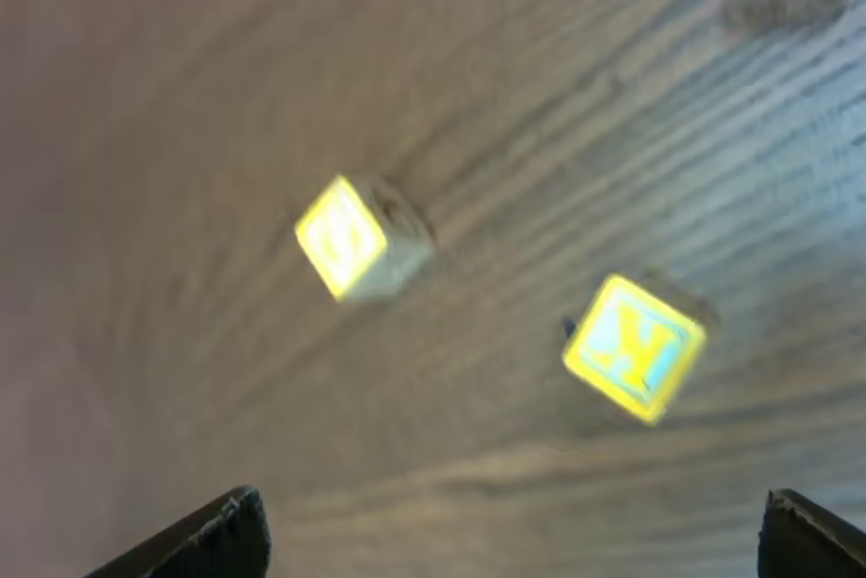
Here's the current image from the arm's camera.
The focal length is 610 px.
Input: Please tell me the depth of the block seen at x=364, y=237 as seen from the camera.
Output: About 20.6 centimetres.
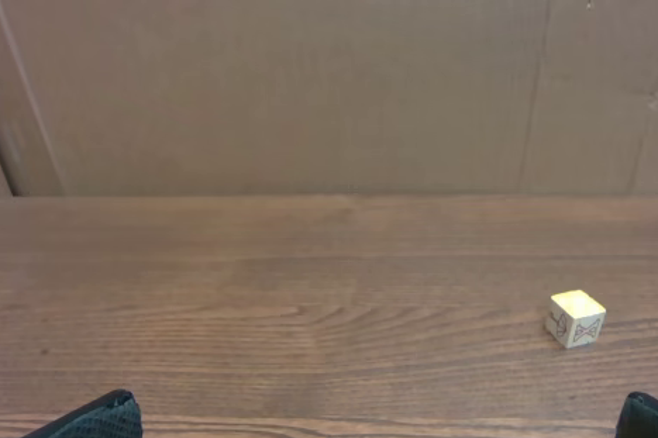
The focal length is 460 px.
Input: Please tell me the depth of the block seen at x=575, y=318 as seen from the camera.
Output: About 34.0 centimetres.
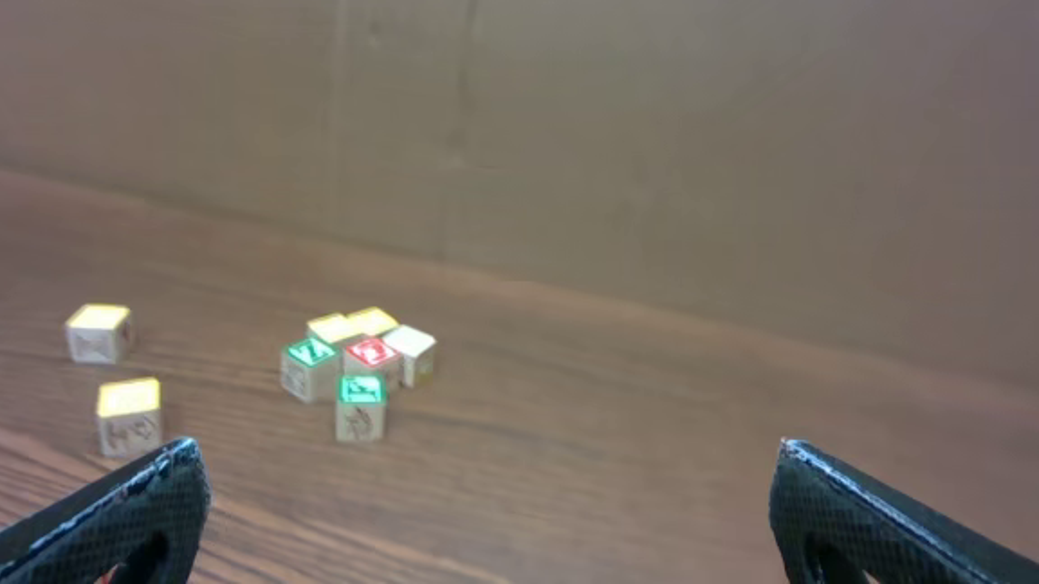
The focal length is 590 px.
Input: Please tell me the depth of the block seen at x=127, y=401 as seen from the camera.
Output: About 34.4 centimetres.
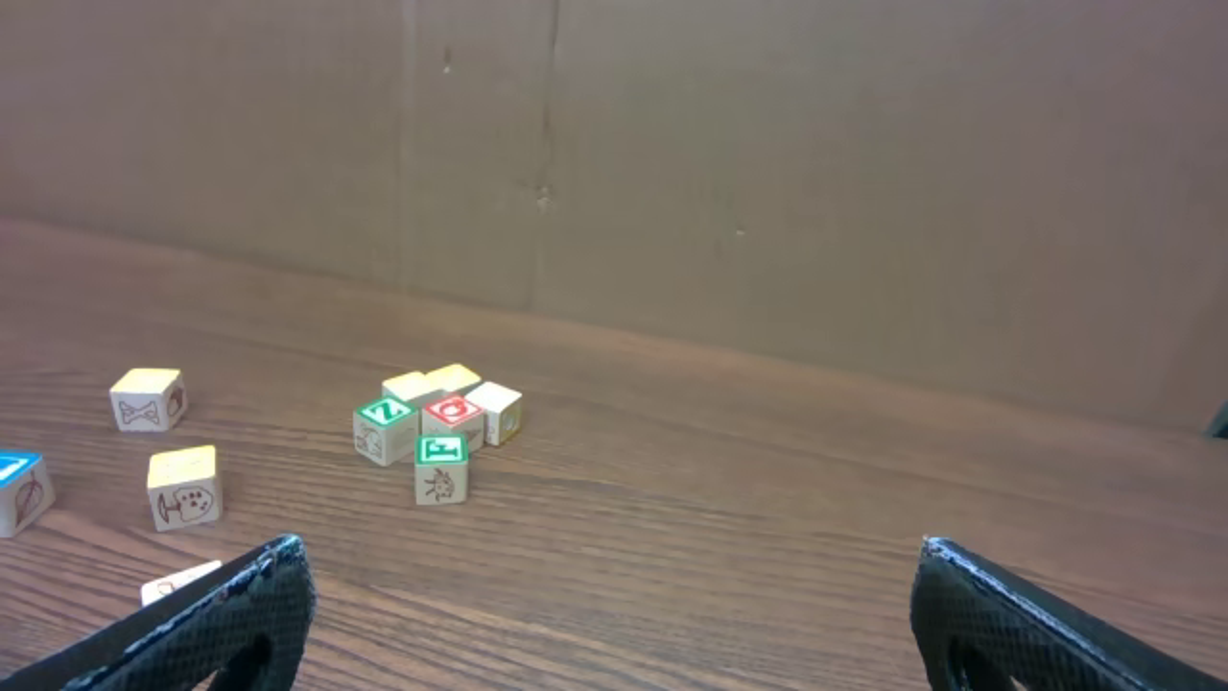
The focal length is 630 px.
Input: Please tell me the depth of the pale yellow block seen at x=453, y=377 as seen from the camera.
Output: About 46.2 centimetres.
